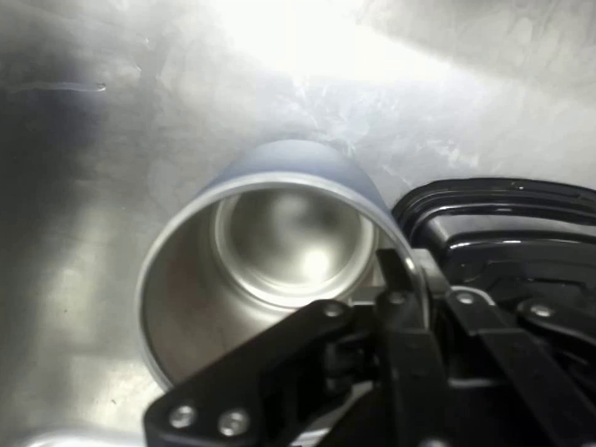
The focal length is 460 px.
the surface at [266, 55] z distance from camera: 24.0 centimetres
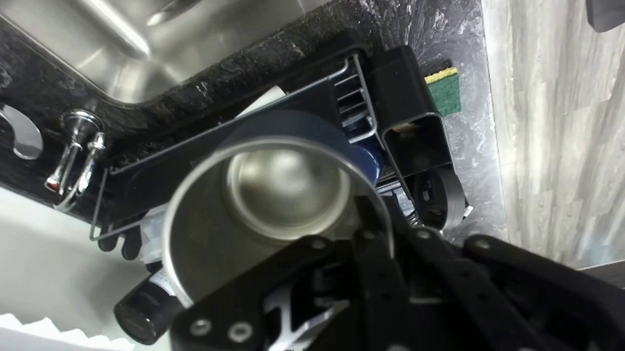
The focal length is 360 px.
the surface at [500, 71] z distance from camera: 170.6 centimetres
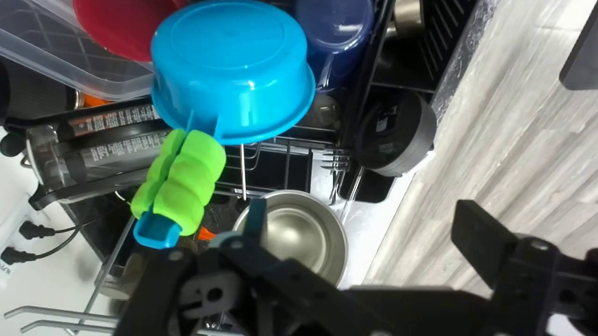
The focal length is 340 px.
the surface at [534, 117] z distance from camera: 156.3 centimetres
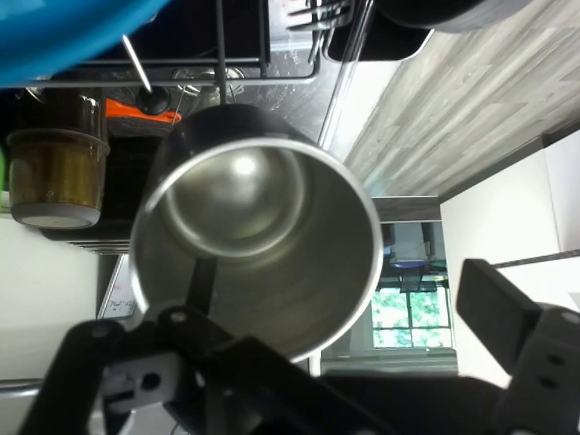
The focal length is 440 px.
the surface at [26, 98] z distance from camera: 47.4 centimetres
